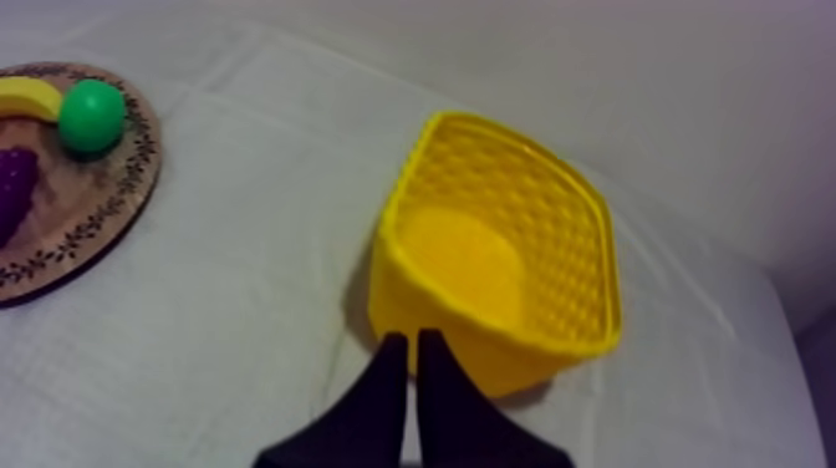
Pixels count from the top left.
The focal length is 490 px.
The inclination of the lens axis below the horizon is 43°.
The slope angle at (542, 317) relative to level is 69°.
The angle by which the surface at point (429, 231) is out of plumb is 87°.
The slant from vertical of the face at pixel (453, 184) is 7°.
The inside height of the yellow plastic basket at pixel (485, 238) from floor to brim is 107 mm.
